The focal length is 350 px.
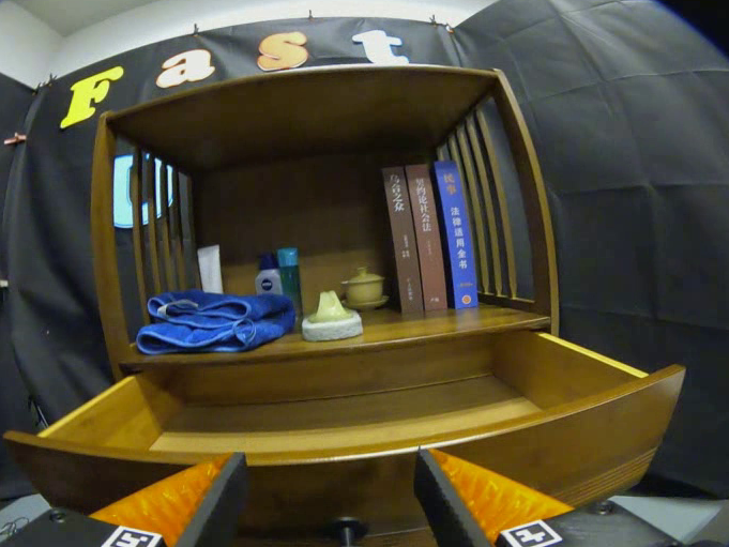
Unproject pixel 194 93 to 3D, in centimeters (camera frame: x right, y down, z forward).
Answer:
(-20.4, -27.3, 35.1)

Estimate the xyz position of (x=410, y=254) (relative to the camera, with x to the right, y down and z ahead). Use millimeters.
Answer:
(73, -36, 555)

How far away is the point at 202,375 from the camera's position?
1.458 ft

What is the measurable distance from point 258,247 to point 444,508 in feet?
2.232

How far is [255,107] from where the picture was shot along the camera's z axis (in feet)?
1.420

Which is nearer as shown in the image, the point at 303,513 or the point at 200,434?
the point at 303,513

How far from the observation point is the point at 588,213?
854mm

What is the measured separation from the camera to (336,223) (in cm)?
71.5

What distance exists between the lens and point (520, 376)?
0.410m

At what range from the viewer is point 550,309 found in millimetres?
378

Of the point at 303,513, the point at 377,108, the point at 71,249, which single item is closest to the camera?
the point at 303,513

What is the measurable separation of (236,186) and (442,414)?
2.090 feet

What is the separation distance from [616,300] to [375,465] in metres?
0.963

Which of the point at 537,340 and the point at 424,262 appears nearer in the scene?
the point at 537,340

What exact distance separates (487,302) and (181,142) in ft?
1.953

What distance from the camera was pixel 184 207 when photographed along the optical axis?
2.149 ft

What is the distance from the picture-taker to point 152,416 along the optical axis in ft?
1.129
